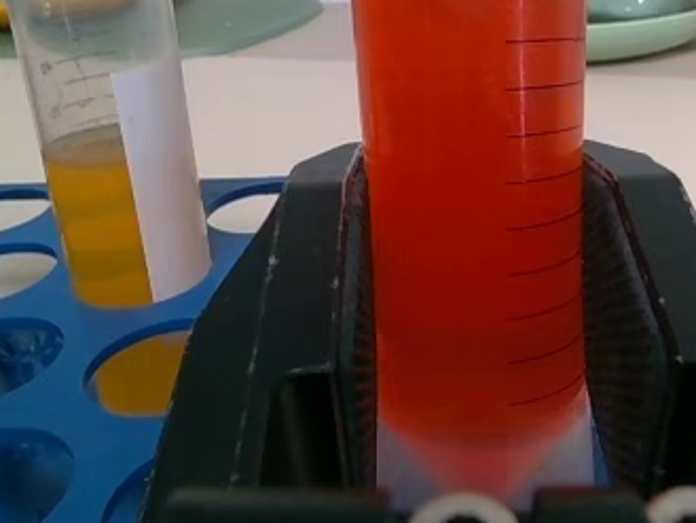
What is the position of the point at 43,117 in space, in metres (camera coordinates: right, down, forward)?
(-0.056, -0.027, 0.154)

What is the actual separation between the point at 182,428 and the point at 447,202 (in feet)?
0.120

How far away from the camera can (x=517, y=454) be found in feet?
0.326

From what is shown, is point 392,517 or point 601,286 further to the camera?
point 601,286

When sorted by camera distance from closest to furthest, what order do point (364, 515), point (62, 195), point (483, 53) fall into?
point (364, 515)
point (483, 53)
point (62, 195)

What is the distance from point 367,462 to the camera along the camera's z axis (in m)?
0.073

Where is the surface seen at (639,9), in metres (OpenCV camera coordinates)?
(0.165, -0.142, 0.450)

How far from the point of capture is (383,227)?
0.093m

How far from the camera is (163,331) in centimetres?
15.9

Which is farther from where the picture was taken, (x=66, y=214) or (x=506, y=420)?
(x=66, y=214)

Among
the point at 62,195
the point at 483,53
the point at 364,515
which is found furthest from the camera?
the point at 62,195

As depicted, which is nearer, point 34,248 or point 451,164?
point 451,164

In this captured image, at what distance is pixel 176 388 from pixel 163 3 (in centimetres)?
10.5

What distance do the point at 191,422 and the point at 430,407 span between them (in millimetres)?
39

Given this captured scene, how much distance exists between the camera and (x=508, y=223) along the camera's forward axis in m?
0.087

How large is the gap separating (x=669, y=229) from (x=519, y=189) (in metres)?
0.016

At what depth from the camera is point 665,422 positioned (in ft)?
0.220

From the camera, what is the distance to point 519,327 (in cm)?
9.2

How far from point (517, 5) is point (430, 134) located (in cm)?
1.6

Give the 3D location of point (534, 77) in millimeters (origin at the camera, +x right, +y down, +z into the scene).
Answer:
(19, -19, 83)

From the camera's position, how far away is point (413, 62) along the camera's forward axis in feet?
0.276

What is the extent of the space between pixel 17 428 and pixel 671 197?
9.8 centimetres

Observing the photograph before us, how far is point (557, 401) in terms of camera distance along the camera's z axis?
9.8 centimetres
